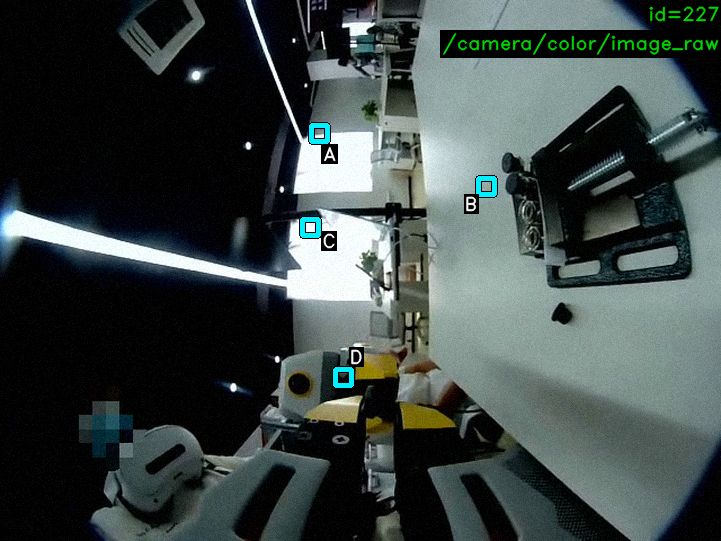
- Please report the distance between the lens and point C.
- ~4.54 m.
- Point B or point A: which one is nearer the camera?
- Point B.
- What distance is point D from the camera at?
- ~0.23 m.
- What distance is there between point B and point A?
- ~5.51 m.
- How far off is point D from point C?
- ~4.65 m.
